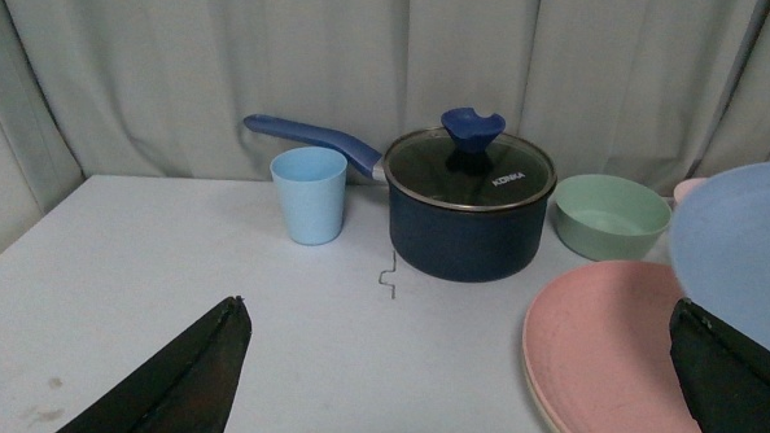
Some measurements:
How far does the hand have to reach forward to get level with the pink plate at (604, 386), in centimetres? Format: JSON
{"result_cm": 18.3}

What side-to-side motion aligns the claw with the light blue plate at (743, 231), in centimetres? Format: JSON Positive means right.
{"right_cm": 24.5}

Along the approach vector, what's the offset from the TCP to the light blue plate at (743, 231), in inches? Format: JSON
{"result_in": 9.3}

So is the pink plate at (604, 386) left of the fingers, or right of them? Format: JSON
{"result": "right"}

